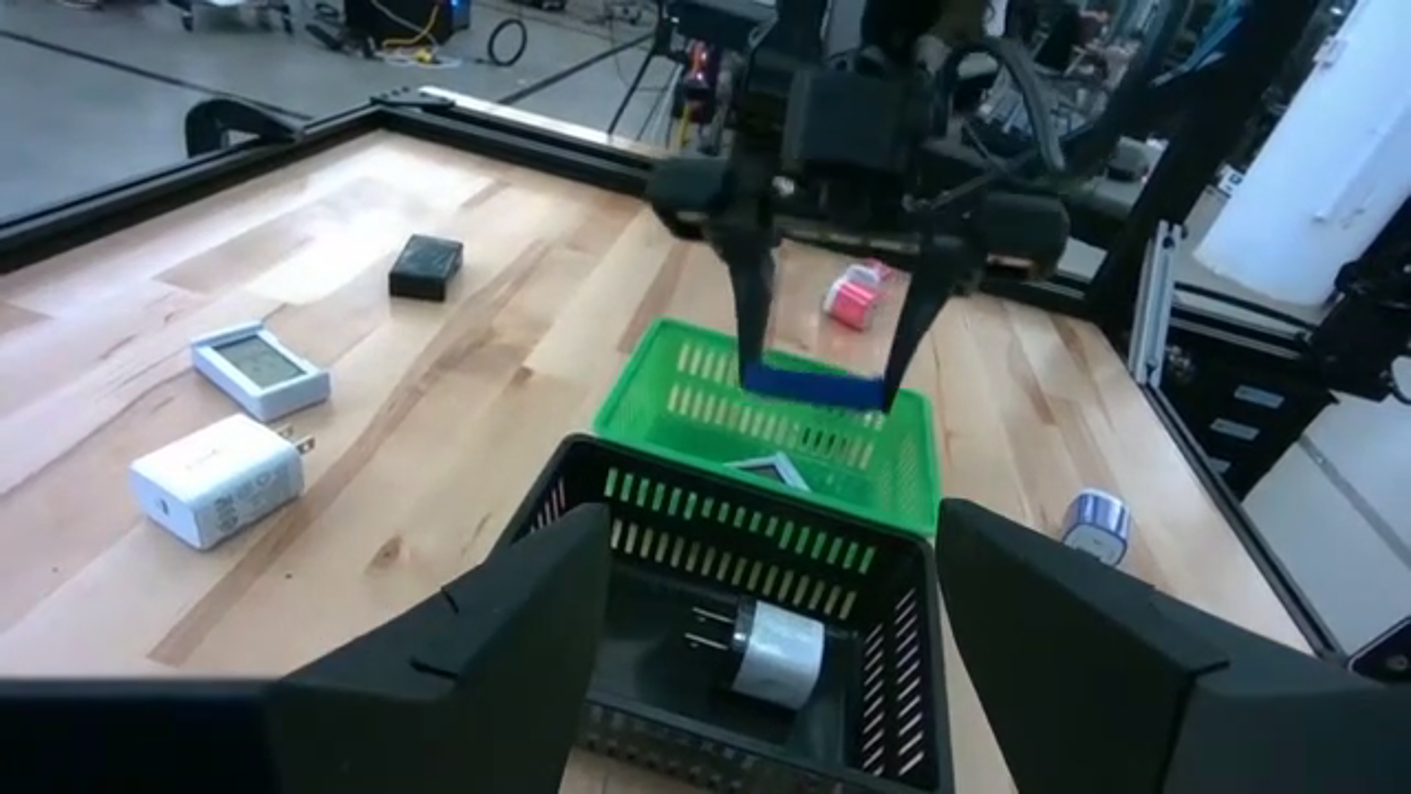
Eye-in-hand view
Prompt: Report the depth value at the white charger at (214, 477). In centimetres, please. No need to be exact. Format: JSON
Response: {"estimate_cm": 27}

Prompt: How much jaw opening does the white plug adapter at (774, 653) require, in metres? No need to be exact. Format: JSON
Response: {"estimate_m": 0.03}

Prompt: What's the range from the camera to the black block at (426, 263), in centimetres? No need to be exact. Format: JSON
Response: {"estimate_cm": 46}

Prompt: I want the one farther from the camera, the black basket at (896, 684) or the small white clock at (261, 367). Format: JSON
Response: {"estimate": "small white clock"}

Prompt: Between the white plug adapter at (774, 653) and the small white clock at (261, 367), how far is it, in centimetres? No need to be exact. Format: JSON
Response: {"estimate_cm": 28}

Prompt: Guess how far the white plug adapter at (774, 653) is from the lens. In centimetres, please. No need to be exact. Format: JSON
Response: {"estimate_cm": 26}

